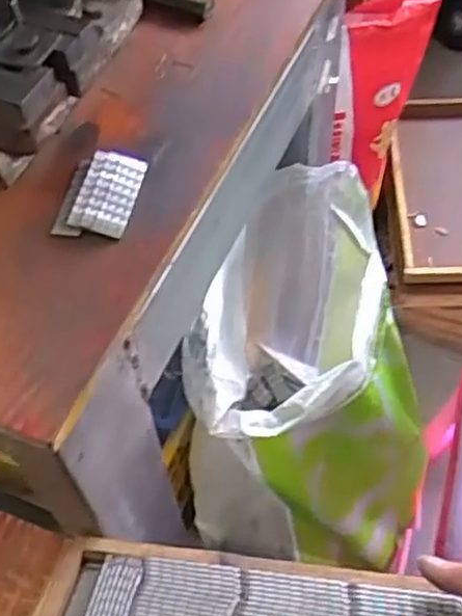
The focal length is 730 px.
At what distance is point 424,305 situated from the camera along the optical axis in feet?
4.12

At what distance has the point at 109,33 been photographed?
67.1 centimetres

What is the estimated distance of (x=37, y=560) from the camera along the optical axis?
644mm

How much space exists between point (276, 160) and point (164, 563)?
0.47 meters

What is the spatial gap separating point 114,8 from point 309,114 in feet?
0.82

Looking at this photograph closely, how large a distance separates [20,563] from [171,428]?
310mm

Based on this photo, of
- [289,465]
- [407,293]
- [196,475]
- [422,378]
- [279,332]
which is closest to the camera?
[289,465]

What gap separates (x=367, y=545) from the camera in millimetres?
946

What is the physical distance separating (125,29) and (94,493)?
42.5cm

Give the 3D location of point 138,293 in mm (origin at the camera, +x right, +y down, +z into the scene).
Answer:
(-67, -11, 534)

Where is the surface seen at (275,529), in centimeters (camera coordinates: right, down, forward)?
(5.8, 28.8, 96.0)

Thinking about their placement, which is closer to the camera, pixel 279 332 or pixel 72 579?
pixel 72 579

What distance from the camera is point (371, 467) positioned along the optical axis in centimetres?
101.1

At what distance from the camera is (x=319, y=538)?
0.96m

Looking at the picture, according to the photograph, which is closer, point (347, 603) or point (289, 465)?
point (347, 603)

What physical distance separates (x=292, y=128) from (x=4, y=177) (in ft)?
1.13

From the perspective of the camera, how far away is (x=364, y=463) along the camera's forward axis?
39.61 inches

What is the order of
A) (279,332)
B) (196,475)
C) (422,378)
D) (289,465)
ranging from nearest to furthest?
1. (289,465)
2. (196,475)
3. (279,332)
4. (422,378)

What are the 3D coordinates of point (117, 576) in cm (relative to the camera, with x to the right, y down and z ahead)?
(-8.8, 20.7, 57.0)

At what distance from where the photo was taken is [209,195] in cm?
58.7

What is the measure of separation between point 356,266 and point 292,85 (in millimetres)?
304

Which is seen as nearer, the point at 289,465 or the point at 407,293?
the point at 289,465

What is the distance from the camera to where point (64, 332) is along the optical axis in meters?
0.50
